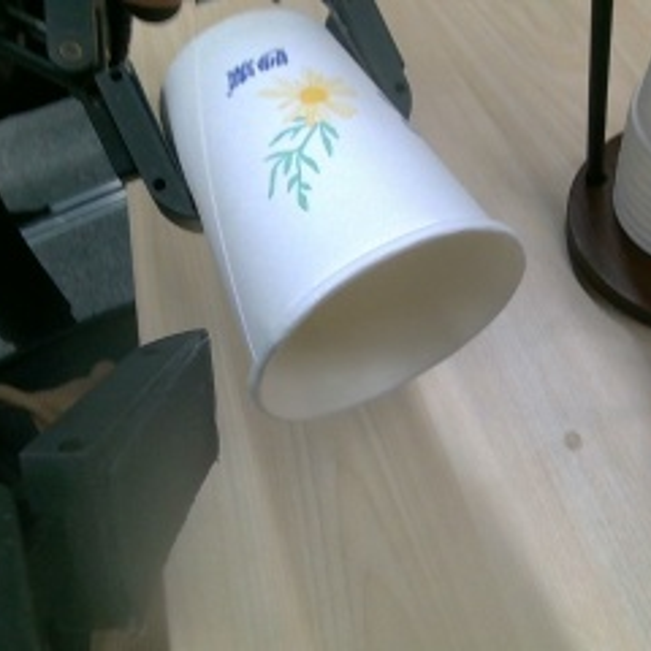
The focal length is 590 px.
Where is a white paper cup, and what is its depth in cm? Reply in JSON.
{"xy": [370, 264], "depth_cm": 9.6}
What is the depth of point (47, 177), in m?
1.483
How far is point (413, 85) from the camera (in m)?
0.314
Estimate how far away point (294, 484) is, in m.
0.212
